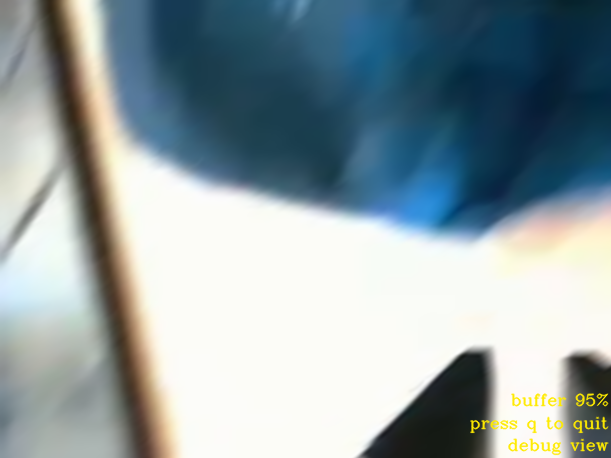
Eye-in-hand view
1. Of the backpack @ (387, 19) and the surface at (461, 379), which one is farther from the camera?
the backpack @ (387, 19)
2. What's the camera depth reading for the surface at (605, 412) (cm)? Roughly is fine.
~8 cm
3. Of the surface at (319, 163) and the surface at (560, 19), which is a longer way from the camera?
the surface at (319, 163)
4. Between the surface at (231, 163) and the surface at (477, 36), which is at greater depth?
the surface at (231, 163)
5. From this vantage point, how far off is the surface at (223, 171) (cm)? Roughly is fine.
~23 cm
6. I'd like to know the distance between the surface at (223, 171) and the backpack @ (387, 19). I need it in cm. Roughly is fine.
~8 cm
